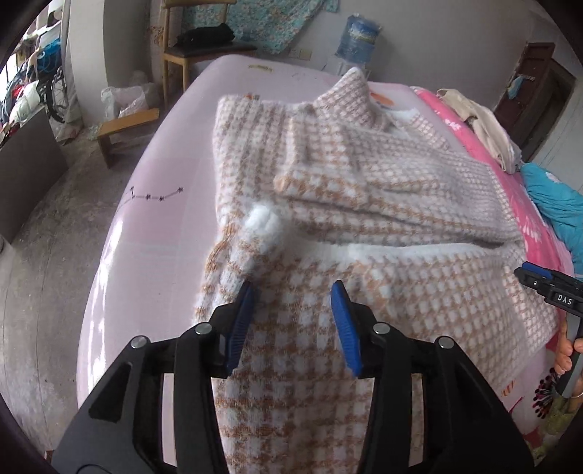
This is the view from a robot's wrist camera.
(1) How much larger is the depth of the pointed collar at (350, 91) than that of the sleeve at (350, 182)?
a. 12 centimetres
b. 8 centimetres
c. 6 centimetres
Solution: a
(2) Please verify whether the lens is less than 10 centimetres from the bed at (146, 226).
a. No
b. Yes
Solution: a
(3) What's the z-distance of the sweater at (383, 226) from the camera?
a. 27 centimetres
b. 10 centimetres
c. 16 centimetres
d. 6 centimetres
Solution: c
(4) Quick one: depth of point (263, 157)?
a. 3 centimetres
b. 6 centimetres
c. 18 centimetres
d. 10 centimetres
Solution: c
